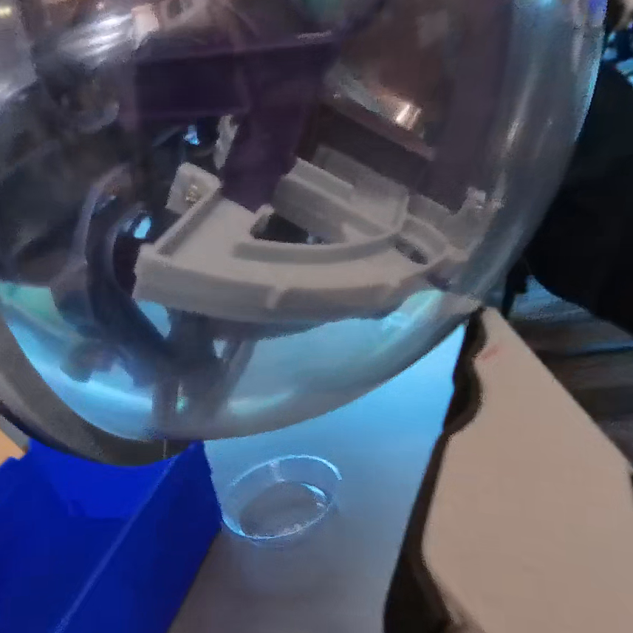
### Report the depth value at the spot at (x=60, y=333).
91 mm.

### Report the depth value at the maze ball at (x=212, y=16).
87 mm.

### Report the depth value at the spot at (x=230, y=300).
93 mm.

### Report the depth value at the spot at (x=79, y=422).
99 mm.

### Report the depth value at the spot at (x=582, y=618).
71 mm.

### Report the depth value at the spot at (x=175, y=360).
100 mm.

